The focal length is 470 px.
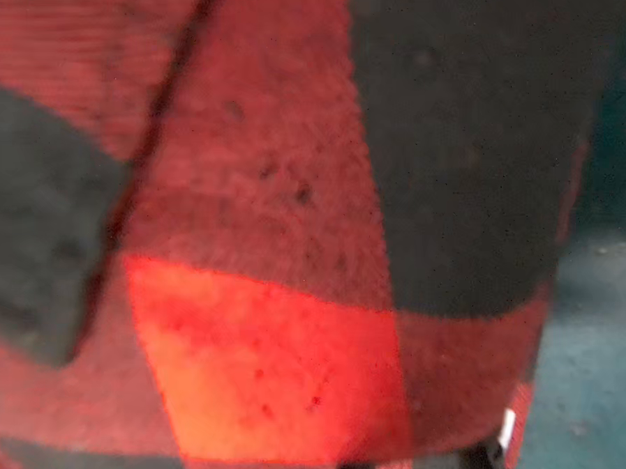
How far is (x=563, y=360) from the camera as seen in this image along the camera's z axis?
10.5cm

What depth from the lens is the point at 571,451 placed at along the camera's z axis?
120 mm

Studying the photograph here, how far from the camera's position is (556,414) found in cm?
11.5

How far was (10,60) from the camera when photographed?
59 mm

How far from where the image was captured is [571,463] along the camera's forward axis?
4.84 inches

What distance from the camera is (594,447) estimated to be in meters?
0.116

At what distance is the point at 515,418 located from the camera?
121 mm

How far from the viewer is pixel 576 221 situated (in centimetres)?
8.5
